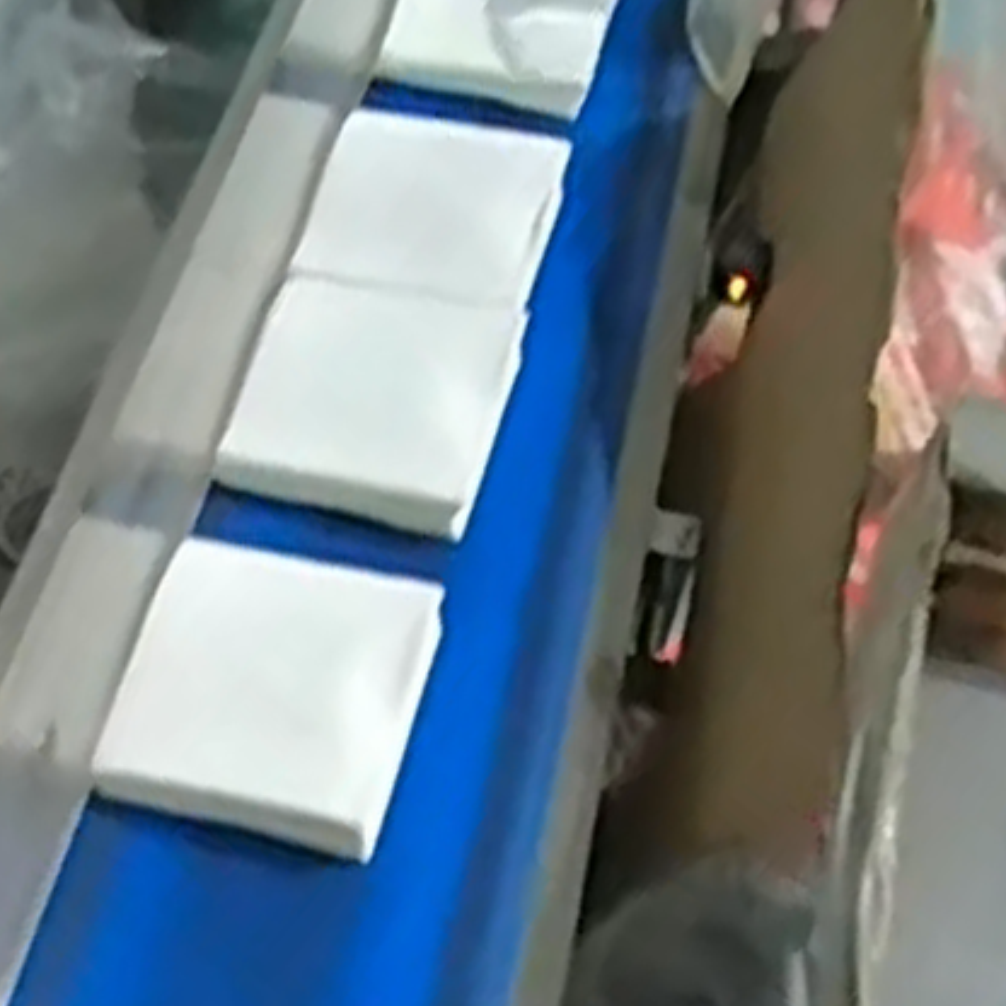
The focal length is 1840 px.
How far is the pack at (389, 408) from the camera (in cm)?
66.6
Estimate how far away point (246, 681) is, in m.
0.591
